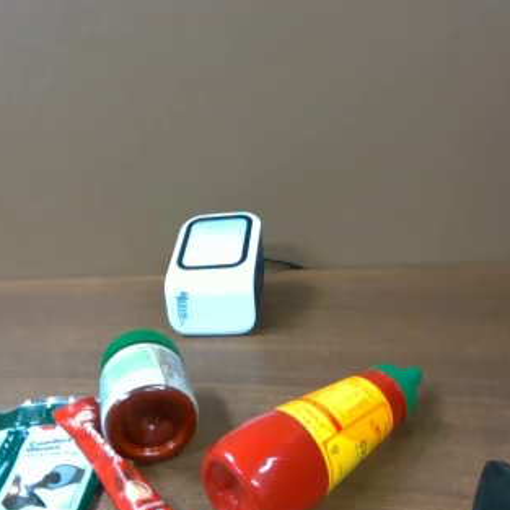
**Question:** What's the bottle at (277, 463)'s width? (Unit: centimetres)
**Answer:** 5.1 cm

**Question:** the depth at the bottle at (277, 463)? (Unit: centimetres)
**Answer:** 27.7 cm

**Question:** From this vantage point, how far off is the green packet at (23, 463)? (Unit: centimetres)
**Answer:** 36.7 cm

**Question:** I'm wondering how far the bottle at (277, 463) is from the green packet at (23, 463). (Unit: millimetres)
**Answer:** 192 mm

